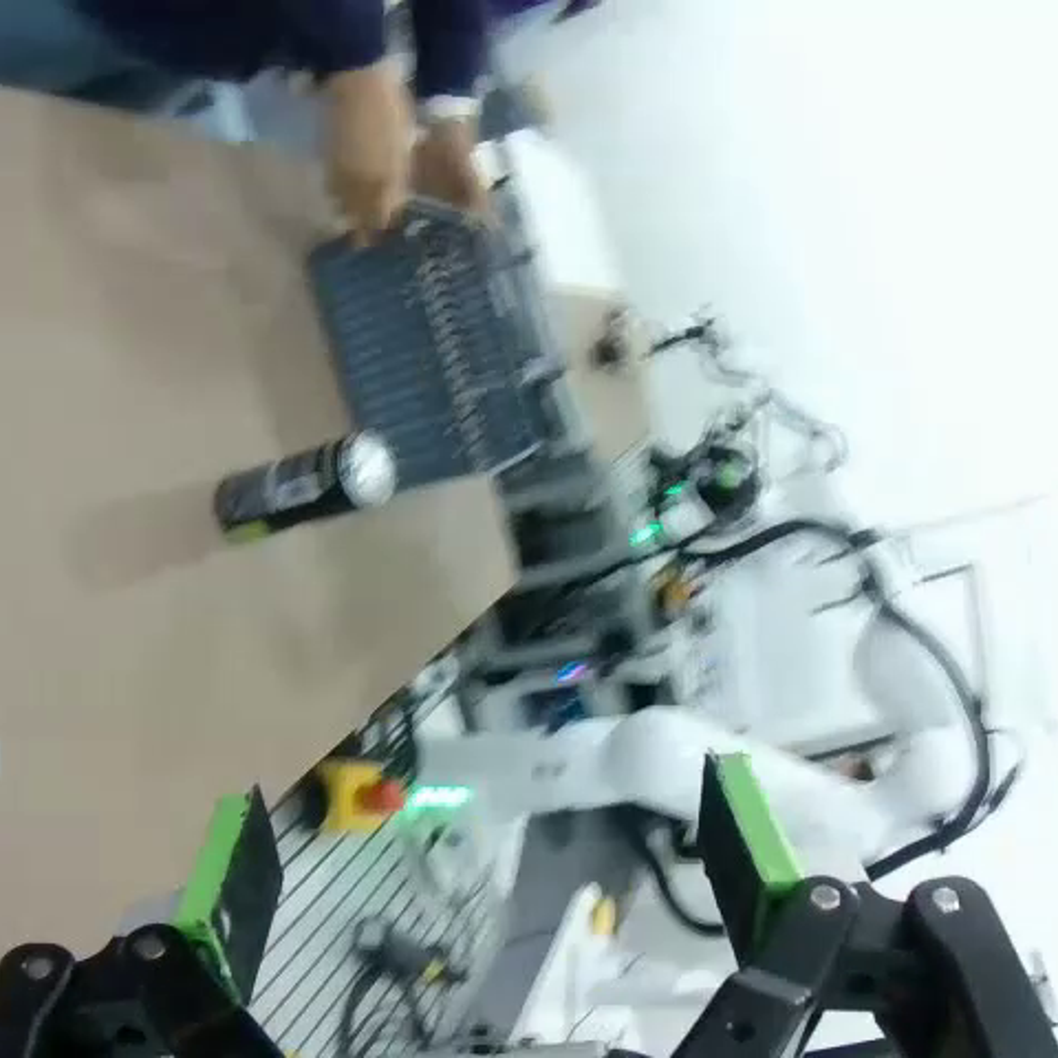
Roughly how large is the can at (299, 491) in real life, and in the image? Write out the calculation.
True size ≈ 15.1 cm
Edges: (217, 519), (392, 460)
Size in the image = √((392 - 217)² + (519 - 460)²) = 185 px
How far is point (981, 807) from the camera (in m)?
0.733
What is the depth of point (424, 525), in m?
0.954
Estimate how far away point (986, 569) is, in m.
3.831
